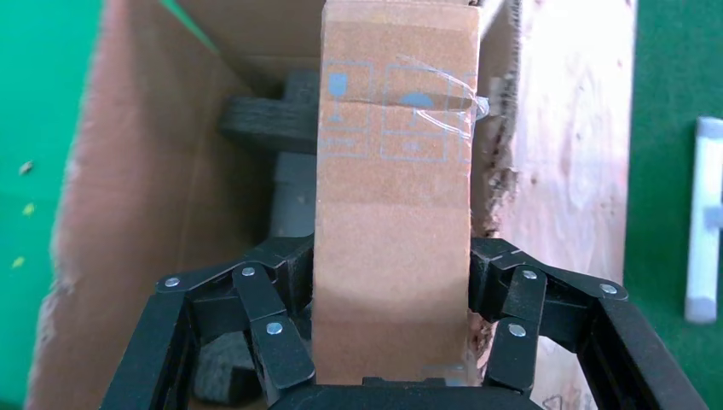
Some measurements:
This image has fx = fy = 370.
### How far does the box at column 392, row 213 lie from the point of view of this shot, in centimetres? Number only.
12.0

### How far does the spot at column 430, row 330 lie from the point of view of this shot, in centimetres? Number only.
12.1

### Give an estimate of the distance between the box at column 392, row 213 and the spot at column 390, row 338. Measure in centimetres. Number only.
4.0

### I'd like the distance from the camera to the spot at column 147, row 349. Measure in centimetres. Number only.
8.0

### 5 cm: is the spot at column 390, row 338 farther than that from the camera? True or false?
true

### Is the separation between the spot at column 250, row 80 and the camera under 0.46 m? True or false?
true

